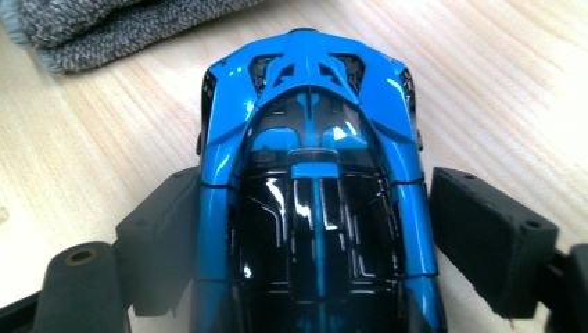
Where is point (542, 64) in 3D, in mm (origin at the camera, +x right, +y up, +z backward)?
(104, 42, -125)

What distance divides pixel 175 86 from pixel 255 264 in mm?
85

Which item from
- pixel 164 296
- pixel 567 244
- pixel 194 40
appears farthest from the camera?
pixel 194 40

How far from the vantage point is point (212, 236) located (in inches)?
2.86

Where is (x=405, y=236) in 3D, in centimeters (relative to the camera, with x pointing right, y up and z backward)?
(2.6, -1.7, -7.1)

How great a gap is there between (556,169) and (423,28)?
0.077 m

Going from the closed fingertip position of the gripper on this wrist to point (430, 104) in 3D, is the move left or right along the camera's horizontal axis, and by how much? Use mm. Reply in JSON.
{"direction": "right", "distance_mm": 46}

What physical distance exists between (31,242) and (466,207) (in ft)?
0.448

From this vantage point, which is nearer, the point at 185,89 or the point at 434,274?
the point at 434,274

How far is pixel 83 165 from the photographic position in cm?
11.2

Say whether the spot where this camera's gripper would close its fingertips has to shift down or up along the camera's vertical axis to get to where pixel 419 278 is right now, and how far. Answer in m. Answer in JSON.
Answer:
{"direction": "down", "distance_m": 0.019}

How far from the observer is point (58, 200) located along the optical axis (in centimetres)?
10.7

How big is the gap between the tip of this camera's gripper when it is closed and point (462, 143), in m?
0.057

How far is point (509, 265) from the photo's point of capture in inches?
2.40

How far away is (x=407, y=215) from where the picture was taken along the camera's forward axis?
72mm

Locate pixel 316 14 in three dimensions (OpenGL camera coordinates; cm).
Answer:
(1.0, 6.8, -13.5)

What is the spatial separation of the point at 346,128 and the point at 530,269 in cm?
5.0

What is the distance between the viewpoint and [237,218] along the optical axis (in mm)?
75

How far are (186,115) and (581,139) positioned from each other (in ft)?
0.498

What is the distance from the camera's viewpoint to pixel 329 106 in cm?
8.0

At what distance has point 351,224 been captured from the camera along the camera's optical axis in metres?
0.072

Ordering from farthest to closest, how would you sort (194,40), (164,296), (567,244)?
(194,40)
(567,244)
(164,296)

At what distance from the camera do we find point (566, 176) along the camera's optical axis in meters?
0.109

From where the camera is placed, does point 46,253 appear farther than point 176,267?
Yes

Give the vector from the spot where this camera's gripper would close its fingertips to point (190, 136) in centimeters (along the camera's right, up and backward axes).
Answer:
(-4.8, 1.8, -0.3)

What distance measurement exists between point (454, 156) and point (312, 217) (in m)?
0.071

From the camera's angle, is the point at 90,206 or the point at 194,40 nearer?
the point at 90,206
